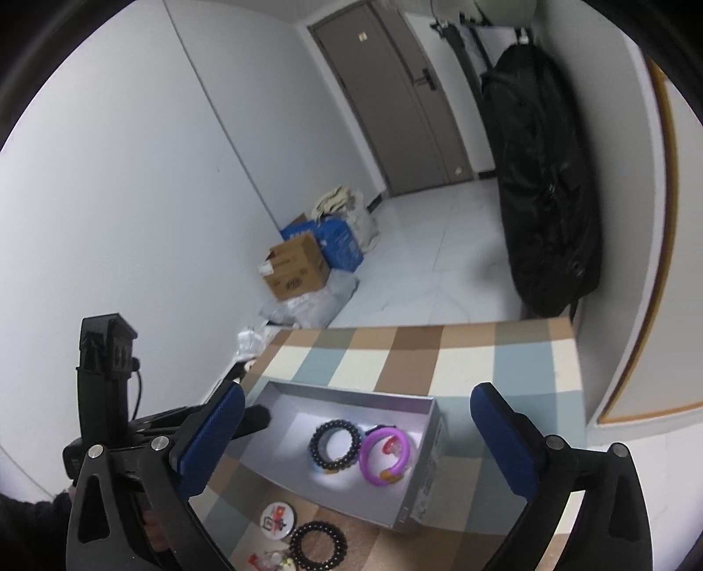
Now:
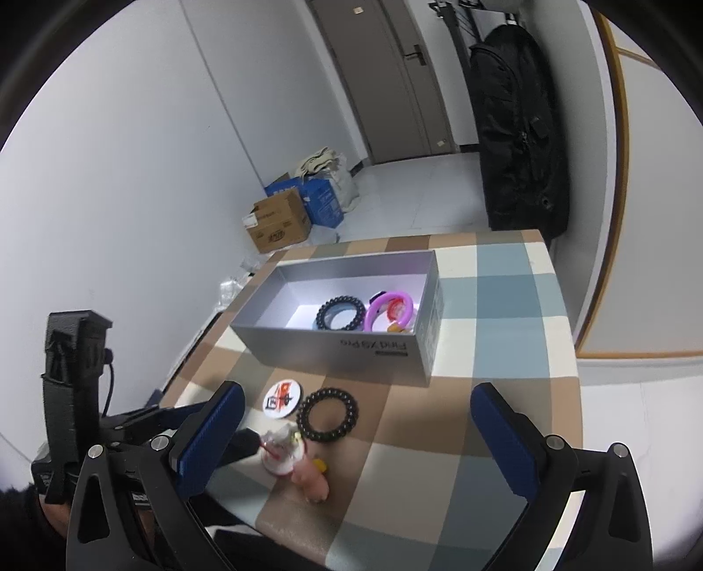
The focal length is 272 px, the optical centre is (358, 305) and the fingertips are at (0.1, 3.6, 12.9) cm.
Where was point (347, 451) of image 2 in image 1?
out of view
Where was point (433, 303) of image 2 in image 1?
[429, 459]
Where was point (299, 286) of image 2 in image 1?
[295, 399]
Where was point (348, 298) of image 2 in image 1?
[345, 423]
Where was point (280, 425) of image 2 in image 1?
[274, 547]
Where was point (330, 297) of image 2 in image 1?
[326, 419]
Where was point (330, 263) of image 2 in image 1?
[323, 391]
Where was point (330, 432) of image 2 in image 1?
[319, 564]
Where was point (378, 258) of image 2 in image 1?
[374, 396]
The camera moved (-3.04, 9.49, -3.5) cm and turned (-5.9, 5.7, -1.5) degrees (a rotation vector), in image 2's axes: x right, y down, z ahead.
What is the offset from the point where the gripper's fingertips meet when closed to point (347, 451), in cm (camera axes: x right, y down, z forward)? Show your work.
Match in image 1: out of view, so can't triangulate
Estimated depth ≈ 18.0 cm
Right of the camera ≈ -0.9 cm
Down from the camera ≈ 10.8 cm
From the fingertips = (right, down, depth) − fingertips = (-0.9, 10.8, 18.0) − (0.1, 3.6, 12.9) = (-1.0, 7.2, 5.1) cm
If I closed now, would that point be between the fingertips? no
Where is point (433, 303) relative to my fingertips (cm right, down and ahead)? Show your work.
Match in image 1: (429, 459)
Lens distortion: too large to triangulate
Estimated depth ≈ 21.3 cm
Right of the camera = (x − centre x) × depth / focal length = (433 − 358) × 21.3 / 272 = 5.9 cm
Down from the camera = (y − centre y) × depth / focal length = (303 − 305) × 21.3 / 272 = -0.2 cm
From the fingertips = (right, down, depth) − fingertips = (5.9, -0.2, 21.3) − (0.1, 3.6, 12.9) = (5.8, -3.8, 8.4) cm
If I closed now, would that point be between the fingertips? no
